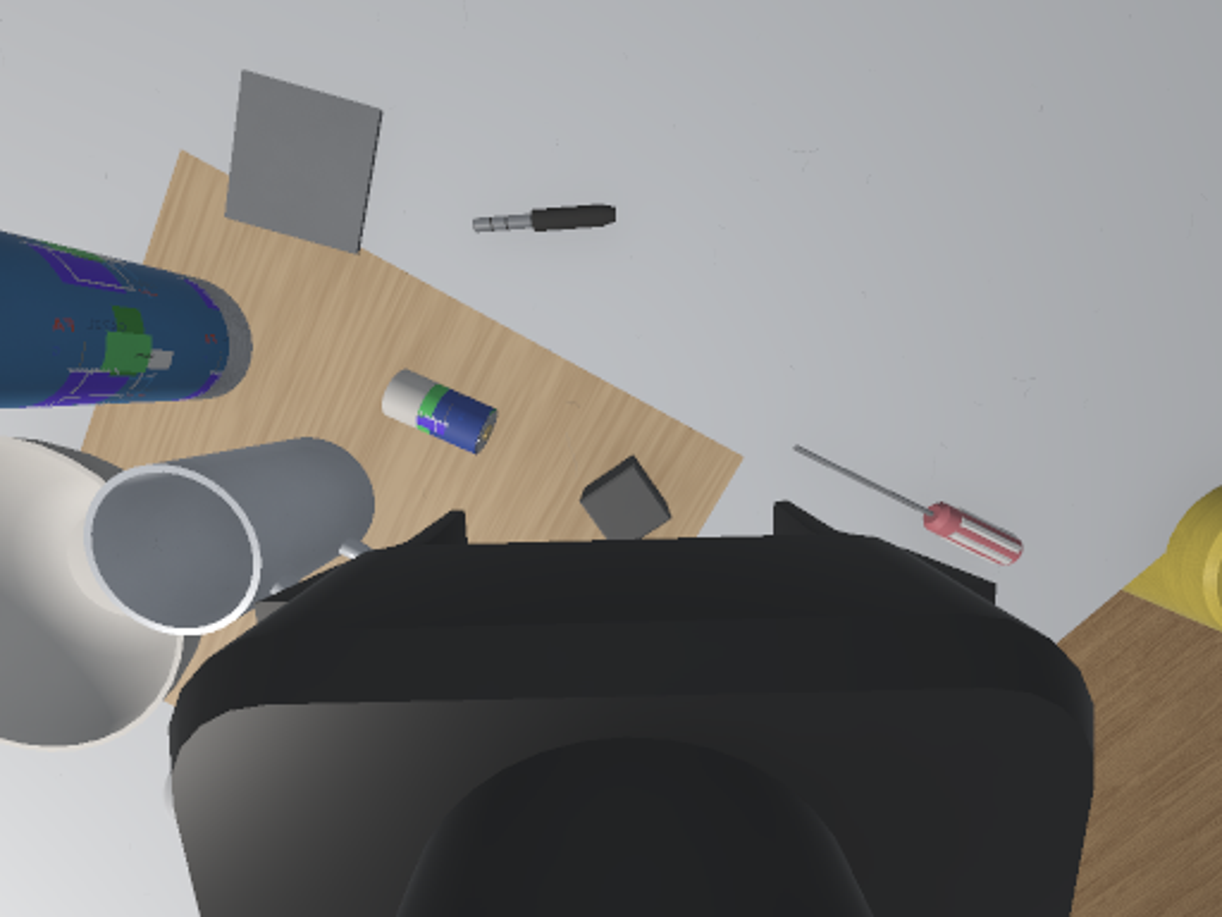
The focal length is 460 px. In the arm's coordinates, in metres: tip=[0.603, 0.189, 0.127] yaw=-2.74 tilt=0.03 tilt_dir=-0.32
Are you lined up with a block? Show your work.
Block: at (626, 502)
Where the gripper would land: (620, 488)
Gap right in the picture ≈ 0.003 m
Gap up in the picture ≈ -0.007 m
Picture right, in the arm's axes = (cos(yaw), sin(yaw)) = (cos(-2.74), sin(-2.74)) = (-0.920, -0.391)
Picture up, in the arm's axes = (-sin(yaw), cos(yaw)) = (0.391, -0.920)
Move = gap right × picture right + gap up × picture up = 0.003 × (-0.920, -0.391) + (-0.007) × (0.391, -0.920) = (-0.005, 0.005) m
Target = tip + move = (0.603, 0.189) + (-0.005, 0.005) = (0.598, 0.194) m
Length of the move = √((-0.005)² + 0.005²) = 0.007 m
Lined up (within 0.02 m)? 0.007 < 0.02, so yes
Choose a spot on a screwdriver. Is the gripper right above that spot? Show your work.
Screwdriver: at (948, 521)
Where the gripper would land: (620, 488)
Gap right in the picture ≈ 0.167 m
Gap up in the picture ≈ -0.025 m
Picture right, in the arm's axes = (cos(yaw), sin(yaw)) = (cos(-2.74), sin(-2.74)) = (-0.920, -0.391)
Picture up, in the arm's axes = (-sin(yaw), cos(yaw)) = (0.391, -0.920)
Move = gap right × picture right + gap up × picture up = 0.167 × (-0.920, -0.391) + (-0.025) × (0.391, -0.920) = (-0.163, -0.042) m
Target = tip + move = (0.603, 0.189) + (-0.163, -0.042) = (0.440, 0.147) m
Length of the move = √((-0.163)² + (-0.042)²) = 0.168 m
Lined up (within 0.02 m)? 0.168 ≥ 0.02, so no
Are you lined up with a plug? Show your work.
Plug: at (550, 218)
Where the gripper would land: (620, 488)
Gap right in the picture ≈ -0.030 m
Gap up in the picture ≈ 0.130 m
Picture right, in the arm's axes = (cos(yaw), sin(yaw)) = (cos(-2.74), sin(-2.74)) = (-0.920, -0.391)
Picture up, in the arm's axes = (-sin(yaw), cos(yaw)) = (0.391, -0.920)
Move = gap right × picture right + gap up × picture up = -0.030 × (-0.920, -0.391) + 0.130 × (0.391, -0.920) = (0.078, -0.108) m
Target = tip + move = (0.603, 0.189) + (0.078, -0.108) = (0.681, 0.081) m
Length of the move = √(0.078² + (-0.108)²) = 0.133 m
Lined up (within 0.02 m)? 0.133 ≥ 0.02, so no
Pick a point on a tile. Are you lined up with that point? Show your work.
Tile: at (301, 161)
Where the gripper would land: (620, 488)
Gap right in the picture ≈ -0.153 m
Gap up in the picture ≈ 0.164 m
Picture right, in the arm's axes = (cos(yaw), sin(yaw)) = (cos(-2.74), sin(-2.74)) = (-0.920, -0.391)
Picture up, in the arm's axes = (-sin(yaw), cos(yaw)) = (0.391, -0.920)
Move = gap right × picture right + gap up × picture up = -0.153 × (-0.920, -0.391) + 0.164 × (0.391, -0.920) = (0.205, -0.091) m
Target = tip + move = (0.603, 0.189) + (0.205, -0.091) = (0.808, 0.098) m
Length of the move = √(0.205² + (-0.091)²) = 0.224 m
Lined up (within 0.02 m)? 0.224 ≥ 0.02, so no
